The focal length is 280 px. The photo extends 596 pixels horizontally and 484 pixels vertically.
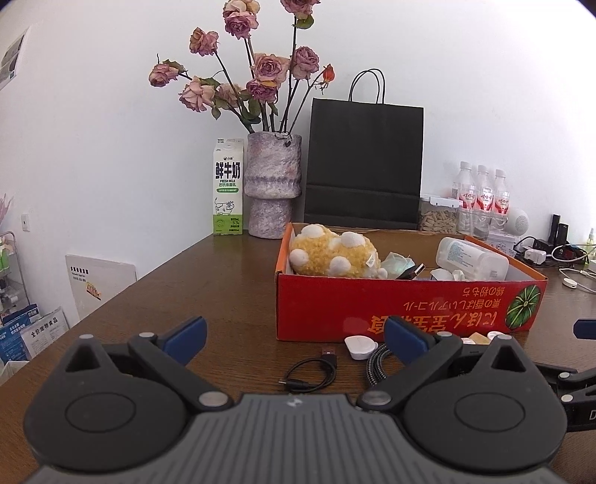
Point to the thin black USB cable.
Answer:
(311, 372)

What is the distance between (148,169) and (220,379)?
0.74 m

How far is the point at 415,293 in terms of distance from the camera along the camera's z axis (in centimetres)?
23.5

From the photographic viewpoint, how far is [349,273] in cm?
26.5

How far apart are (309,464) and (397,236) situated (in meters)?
0.45

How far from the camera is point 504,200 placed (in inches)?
23.23

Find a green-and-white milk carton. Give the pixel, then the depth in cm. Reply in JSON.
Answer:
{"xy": [227, 186], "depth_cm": 62.5}

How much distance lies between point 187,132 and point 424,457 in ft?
2.69

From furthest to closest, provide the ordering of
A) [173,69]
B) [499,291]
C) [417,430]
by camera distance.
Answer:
[173,69] → [499,291] → [417,430]

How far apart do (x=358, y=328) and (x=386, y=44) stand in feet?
2.35

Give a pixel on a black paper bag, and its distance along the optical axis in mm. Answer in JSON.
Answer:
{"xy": [365, 164], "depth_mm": 565}

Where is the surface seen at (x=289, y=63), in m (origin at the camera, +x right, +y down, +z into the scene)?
(-0.011, -0.368, 0.461)

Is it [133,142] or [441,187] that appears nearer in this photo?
[441,187]

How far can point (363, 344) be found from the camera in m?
0.24

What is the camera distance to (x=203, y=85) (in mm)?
469

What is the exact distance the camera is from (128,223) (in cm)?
78.9

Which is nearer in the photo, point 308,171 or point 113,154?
point 308,171

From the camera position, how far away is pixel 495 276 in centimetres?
27.4

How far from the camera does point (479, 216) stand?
536mm

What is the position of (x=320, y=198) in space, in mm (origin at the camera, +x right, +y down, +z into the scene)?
(53, -110, 594)
